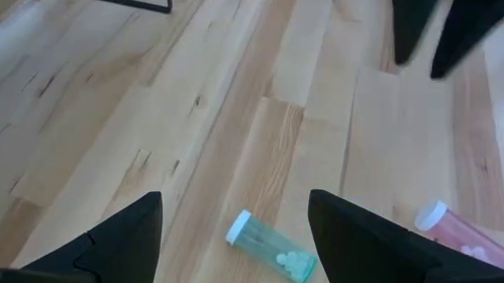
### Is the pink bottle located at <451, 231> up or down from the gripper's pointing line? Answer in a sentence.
In the gripper's frame, the vertical direction toward the pink bottle located at <451, 231> is down.

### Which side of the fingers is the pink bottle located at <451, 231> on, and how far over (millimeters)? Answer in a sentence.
Seen from the wrist camera, the pink bottle located at <451, 231> is offset from the fingertips by 176 mm to the right.

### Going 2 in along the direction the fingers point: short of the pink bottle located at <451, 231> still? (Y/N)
Y.

